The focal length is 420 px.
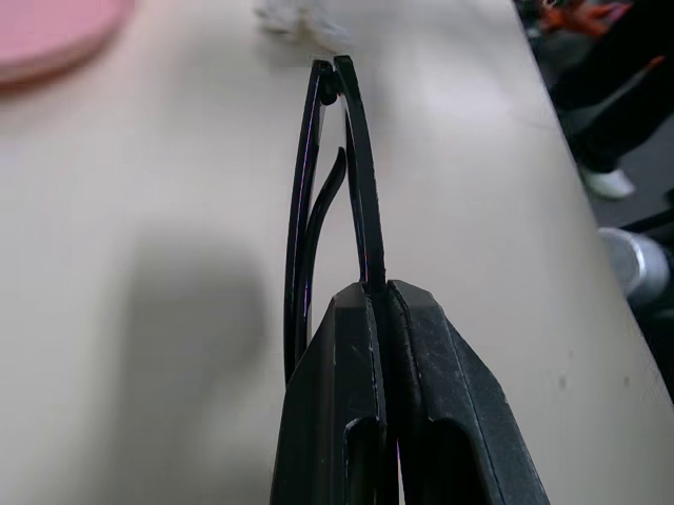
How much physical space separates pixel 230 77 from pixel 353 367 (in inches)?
8.25

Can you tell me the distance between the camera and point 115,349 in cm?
15.6

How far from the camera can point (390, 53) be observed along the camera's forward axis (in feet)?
0.867

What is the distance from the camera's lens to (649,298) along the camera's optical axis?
38.4 centimetres

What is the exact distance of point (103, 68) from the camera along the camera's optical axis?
0.690 ft

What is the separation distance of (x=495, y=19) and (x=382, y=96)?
14.3 cm

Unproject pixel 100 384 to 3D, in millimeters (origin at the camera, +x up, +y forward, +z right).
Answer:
(-48, 150, -88)

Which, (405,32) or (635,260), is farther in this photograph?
(635,260)

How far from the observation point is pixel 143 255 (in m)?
0.173

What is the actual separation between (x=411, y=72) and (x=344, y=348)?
240 millimetres

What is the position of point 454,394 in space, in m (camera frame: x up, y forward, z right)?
(-0.021, 0.061, 0.017)

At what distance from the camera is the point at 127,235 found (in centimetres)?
17.5

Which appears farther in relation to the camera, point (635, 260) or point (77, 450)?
point (635, 260)

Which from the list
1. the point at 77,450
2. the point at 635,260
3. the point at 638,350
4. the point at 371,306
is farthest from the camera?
the point at 635,260

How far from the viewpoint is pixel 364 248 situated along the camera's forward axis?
0.300 ft

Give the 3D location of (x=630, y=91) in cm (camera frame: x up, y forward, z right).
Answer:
(40.9, 101.3, 72.5)

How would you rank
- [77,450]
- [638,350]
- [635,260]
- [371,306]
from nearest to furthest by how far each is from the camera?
[371,306] → [77,450] → [638,350] → [635,260]

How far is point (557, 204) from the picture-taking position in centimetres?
24.5

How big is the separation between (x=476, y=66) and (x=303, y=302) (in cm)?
24.9

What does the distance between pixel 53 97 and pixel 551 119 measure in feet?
0.967

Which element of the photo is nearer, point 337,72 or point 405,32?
point 337,72

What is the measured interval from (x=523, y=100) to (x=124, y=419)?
29.3 centimetres

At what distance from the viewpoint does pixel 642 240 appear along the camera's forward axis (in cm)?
39.6
